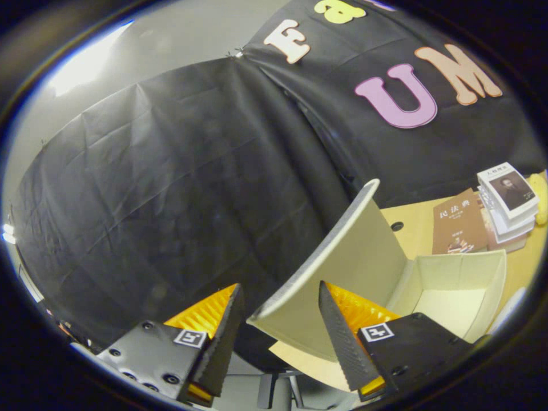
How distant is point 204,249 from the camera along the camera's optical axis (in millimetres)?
590

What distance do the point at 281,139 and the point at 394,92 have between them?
575 mm

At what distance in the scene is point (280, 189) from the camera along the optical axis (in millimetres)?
741

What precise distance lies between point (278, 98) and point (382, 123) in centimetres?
51.6

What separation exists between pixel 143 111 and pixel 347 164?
3.293ft

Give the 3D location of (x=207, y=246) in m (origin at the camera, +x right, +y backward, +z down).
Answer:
(-0.227, -0.595, 0.157)

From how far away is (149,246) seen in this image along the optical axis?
0.510m

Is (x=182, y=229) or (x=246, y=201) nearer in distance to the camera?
(x=182, y=229)

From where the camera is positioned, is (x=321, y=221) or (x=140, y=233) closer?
(x=140, y=233)

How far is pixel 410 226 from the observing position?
54.9 centimetres

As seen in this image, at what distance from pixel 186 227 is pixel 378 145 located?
895 millimetres

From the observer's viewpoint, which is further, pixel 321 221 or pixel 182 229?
pixel 321 221

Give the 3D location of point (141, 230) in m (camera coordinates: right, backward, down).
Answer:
(-0.443, -0.505, 0.091)

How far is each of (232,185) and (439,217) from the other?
733 millimetres

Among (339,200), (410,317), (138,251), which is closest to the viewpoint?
(410,317)

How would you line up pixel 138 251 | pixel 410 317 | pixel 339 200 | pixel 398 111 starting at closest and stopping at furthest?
1. pixel 410 317
2. pixel 138 251
3. pixel 398 111
4. pixel 339 200

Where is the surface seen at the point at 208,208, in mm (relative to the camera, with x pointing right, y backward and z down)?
(-227, -617, 11)

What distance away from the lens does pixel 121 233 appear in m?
0.468

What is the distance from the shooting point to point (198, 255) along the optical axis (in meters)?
0.577

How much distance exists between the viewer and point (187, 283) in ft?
1.774

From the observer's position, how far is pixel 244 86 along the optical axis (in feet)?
2.410

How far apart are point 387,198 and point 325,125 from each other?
0.543 meters

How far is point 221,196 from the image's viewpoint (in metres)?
0.642
